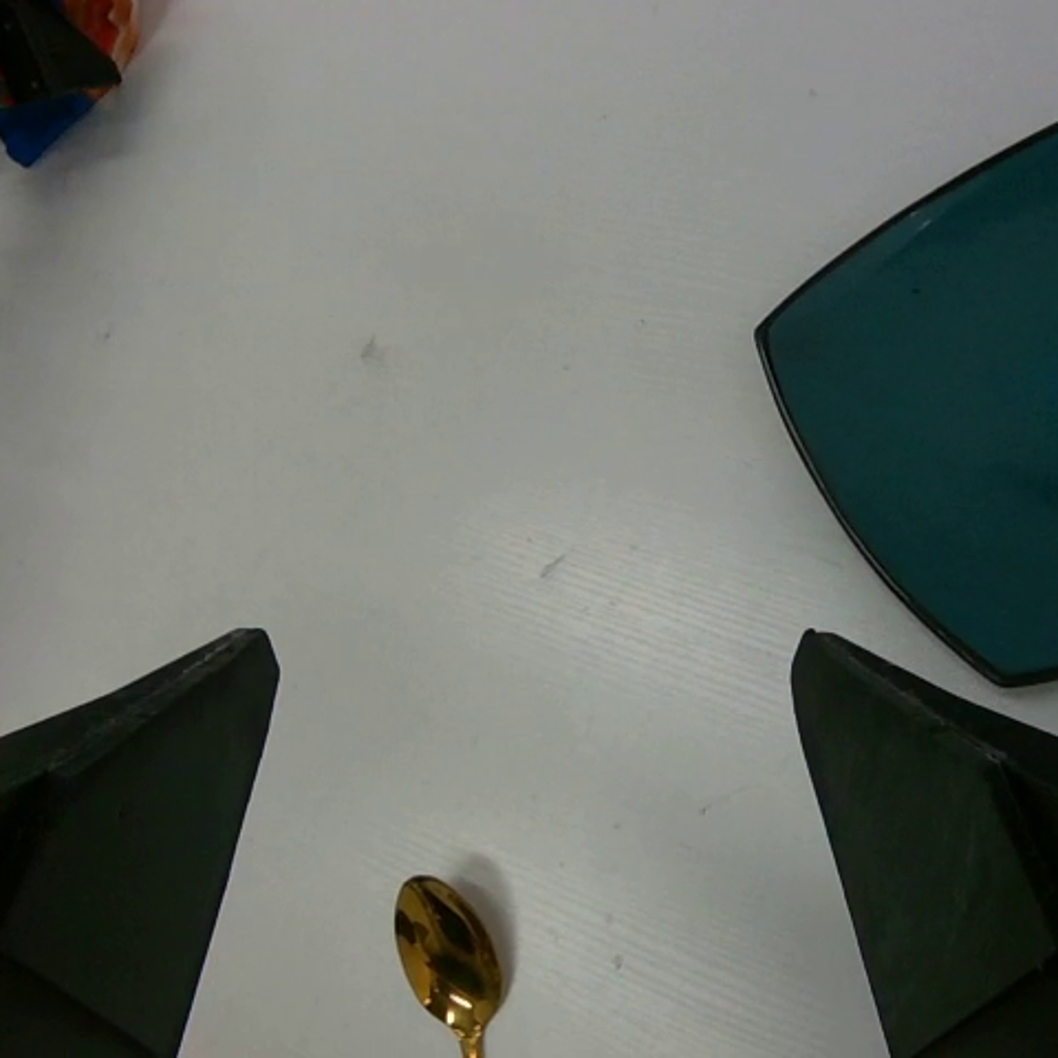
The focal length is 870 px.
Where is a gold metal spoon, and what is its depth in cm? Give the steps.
Pixel: (444, 946)
Edges: (410, 985), (493, 944)
Size in pixels = sqrt((493 - 410)^2 + (985 - 944)^2) = 93 px
True size ≈ 3.8 cm
Distance = focal length * true size / size in pixels = 870 * 3.8 / 93 = 35.5 cm
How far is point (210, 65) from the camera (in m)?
0.546
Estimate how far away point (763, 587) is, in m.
0.350
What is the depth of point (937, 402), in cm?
32.9
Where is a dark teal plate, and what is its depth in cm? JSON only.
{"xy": [1008, 373], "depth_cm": 32.4}
